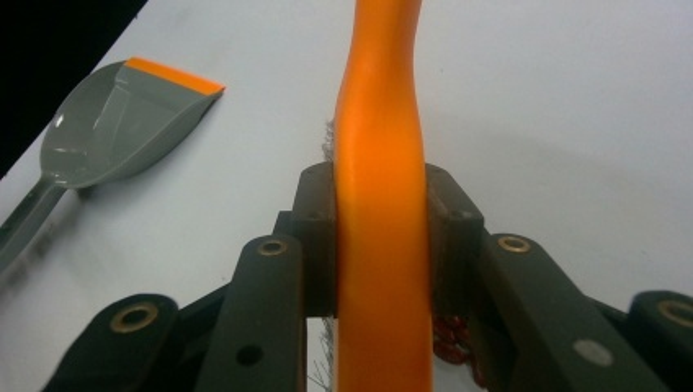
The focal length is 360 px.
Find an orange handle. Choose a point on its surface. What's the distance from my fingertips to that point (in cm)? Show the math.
Where the fingertips would meet: pixel (374, 216), depth ≈ 11.2 cm
Orange handle: pixel (383, 293), depth ≈ 8.3 cm
Ahead = object depth - fingertip depth = 8.3 - 11.2 = -2.9 cm
Right of the fingertips ≈ 0.0 cm
Down from the fingertips ≈ 1.6 cm
Total distance = √(ahead² + right² + down²) = √((-2.9)² + 0.0² + 1.6²) = 3.3 cm
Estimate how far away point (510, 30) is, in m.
0.231
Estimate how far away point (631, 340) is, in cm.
6.0
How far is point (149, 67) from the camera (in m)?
0.379
